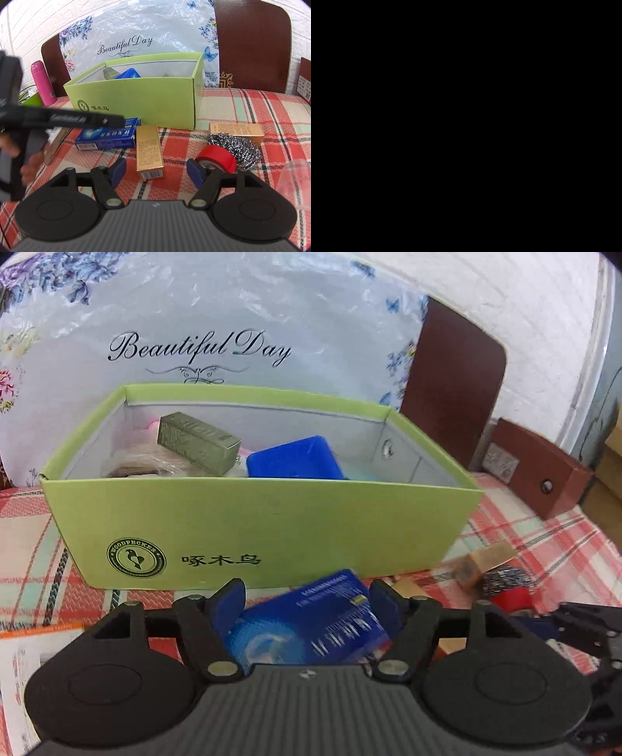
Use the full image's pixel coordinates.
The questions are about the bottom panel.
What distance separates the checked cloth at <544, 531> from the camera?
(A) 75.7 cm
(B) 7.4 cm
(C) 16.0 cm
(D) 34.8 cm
D
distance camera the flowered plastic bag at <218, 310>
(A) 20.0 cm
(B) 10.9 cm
A
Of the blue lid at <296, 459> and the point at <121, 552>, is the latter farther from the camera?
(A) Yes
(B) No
B
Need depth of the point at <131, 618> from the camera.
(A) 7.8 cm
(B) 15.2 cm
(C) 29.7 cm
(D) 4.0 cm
A
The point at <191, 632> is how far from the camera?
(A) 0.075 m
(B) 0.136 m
A
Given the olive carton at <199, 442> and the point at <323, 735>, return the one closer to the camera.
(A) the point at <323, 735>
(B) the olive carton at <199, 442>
A
